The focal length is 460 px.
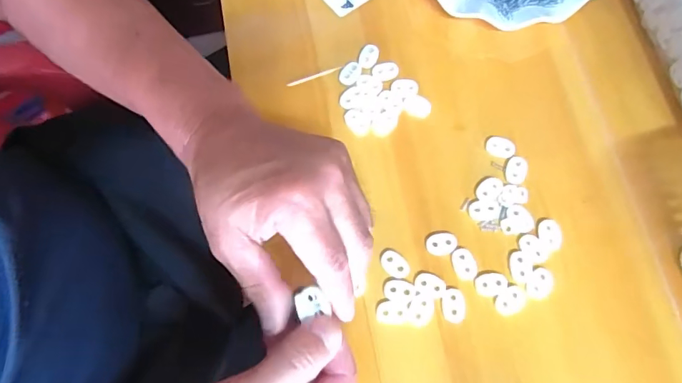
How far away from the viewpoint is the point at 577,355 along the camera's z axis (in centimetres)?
32.4

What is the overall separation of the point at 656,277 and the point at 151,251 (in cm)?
41.3

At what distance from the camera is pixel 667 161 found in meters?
0.367

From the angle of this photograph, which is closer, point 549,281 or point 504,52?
point 549,281

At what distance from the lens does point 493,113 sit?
1.251 feet

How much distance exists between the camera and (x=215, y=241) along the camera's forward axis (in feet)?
0.844

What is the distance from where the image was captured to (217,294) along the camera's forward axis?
0.418 meters

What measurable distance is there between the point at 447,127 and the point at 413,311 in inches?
6.05

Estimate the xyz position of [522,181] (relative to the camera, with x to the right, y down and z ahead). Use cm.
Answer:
(14.4, -0.8, 35.9)

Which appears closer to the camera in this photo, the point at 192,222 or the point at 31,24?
the point at 31,24

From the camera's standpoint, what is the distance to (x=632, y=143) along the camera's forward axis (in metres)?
0.371

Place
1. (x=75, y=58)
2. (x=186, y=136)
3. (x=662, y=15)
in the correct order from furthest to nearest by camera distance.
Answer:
(x=662, y=15) > (x=75, y=58) > (x=186, y=136)

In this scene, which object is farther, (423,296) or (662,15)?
(662,15)

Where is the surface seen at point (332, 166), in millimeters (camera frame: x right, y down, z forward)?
(-5, -13, 248)

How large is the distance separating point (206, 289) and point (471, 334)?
0.236 metres

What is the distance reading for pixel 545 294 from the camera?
1.088ft

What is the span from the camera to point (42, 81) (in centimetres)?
41.9

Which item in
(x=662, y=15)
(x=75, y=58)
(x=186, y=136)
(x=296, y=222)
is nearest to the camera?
(x=296, y=222)

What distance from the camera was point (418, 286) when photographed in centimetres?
33.4

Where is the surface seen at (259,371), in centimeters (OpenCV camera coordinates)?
(-4.2, 9.2, 23.2)

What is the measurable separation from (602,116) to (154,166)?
15.31 inches

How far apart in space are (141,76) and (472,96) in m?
0.259

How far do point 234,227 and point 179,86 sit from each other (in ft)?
0.321
